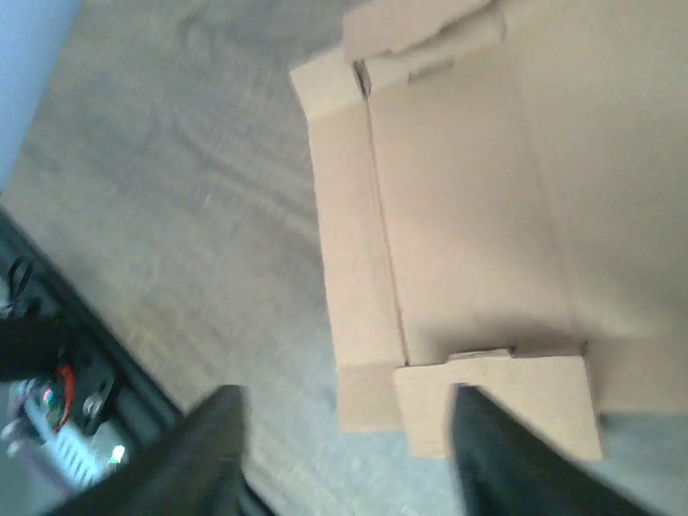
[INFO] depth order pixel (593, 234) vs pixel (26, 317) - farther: pixel (26, 317)
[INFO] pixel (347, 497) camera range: 10.0 inches
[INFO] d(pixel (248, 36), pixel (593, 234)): 12.0 inches
